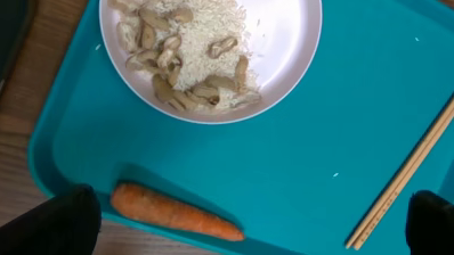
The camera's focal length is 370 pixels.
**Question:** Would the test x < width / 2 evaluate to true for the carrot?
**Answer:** Yes.

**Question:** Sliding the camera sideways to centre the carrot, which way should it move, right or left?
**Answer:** Left.

